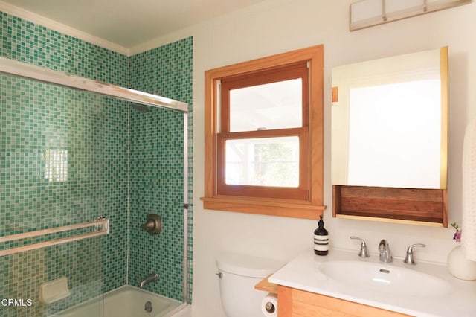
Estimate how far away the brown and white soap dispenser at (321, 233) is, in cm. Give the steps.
Edge pixels: (321, 215), (321, 255)
True span ≈ 21.3 cm
Span in pixels = 255 - 215 = 40 px
Focal length ≈ 290 px
Distance from the camera = focal length · true span / span in pixels = 290 · 21.3 / 40 = 154.4 cm
